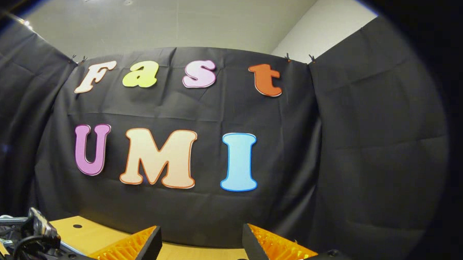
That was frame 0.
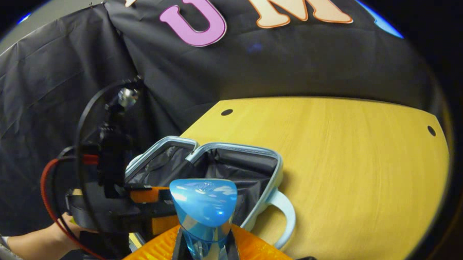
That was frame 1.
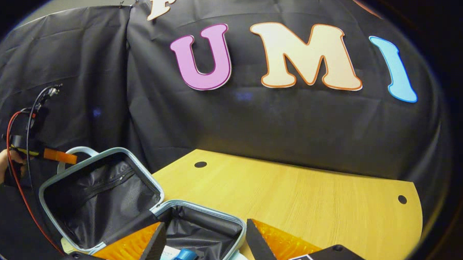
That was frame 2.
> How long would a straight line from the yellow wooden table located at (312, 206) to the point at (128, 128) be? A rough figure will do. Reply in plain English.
That's roughly 95 cm.
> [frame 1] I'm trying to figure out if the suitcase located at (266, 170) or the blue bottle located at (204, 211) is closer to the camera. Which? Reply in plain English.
The blue bottle is the nearer one.
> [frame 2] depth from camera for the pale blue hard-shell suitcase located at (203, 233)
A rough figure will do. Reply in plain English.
About 28 cm from the camera.
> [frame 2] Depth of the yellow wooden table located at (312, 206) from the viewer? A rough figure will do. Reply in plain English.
I'd say 36 cm.
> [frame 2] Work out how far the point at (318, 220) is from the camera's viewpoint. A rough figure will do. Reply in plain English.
Approximately 31 cm.
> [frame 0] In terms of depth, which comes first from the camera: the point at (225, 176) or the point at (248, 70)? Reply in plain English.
It looks like the point at (225, 176) is nearer.
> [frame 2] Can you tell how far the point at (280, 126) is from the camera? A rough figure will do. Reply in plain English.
58 cm.
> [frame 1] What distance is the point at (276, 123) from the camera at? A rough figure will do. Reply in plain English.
That's 52 cm.
